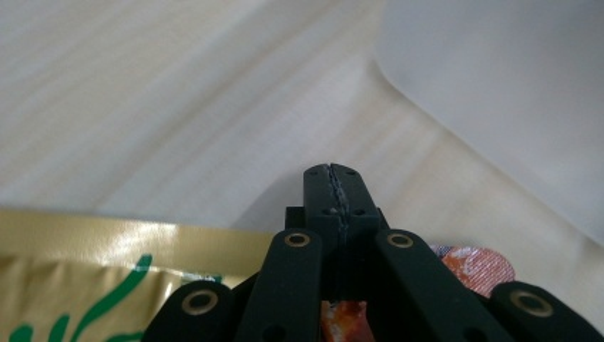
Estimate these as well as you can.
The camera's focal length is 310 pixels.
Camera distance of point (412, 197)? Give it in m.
The z-distance from the camera to point (412, 197) is 0.117 m.
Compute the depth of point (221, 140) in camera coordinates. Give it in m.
The estimated depth of point (221, 140) from the camera is 0.119 m.
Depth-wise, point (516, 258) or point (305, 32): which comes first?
Comparing point (516, 258) and point (305, 32), the smaller distance from the camera belongs to point (516, 258).
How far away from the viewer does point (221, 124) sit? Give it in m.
The range from the camera to point (221, 124) is 0.121 m.
